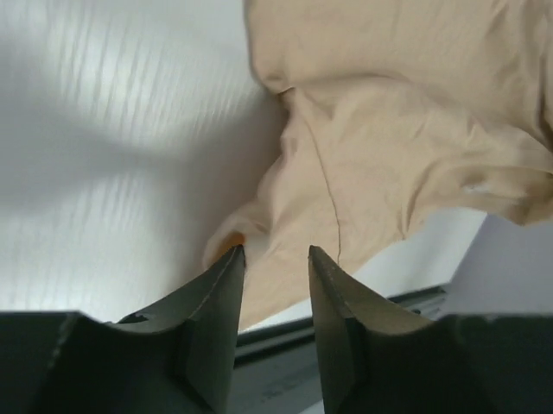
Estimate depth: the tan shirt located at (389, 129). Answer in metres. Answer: approximately 0.264 meters
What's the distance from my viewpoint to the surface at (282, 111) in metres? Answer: approximately 0.202 meters
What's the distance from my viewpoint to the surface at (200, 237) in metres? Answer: approximately 0.202 meters
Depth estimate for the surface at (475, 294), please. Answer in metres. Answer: approximately 0.786 meters
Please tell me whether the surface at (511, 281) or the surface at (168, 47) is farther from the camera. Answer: the surface at (511, 281)
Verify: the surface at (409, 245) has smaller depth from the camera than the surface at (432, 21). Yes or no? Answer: no
